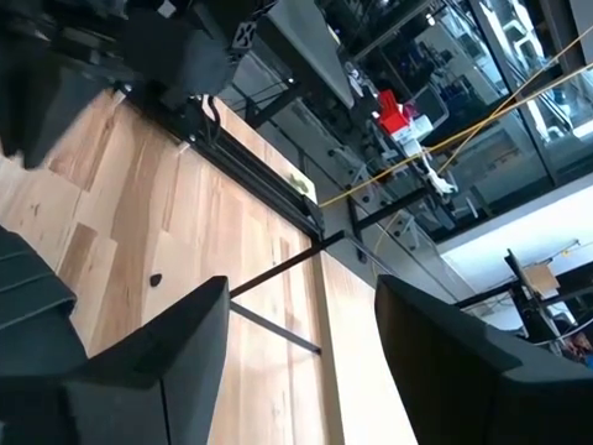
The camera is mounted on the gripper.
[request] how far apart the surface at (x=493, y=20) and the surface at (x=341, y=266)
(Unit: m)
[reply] Around 3.82 m.
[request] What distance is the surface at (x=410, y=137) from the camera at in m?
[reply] I'd say 2.53 m.
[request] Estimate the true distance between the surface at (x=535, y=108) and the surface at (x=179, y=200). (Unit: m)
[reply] Approximately 4.63 m.
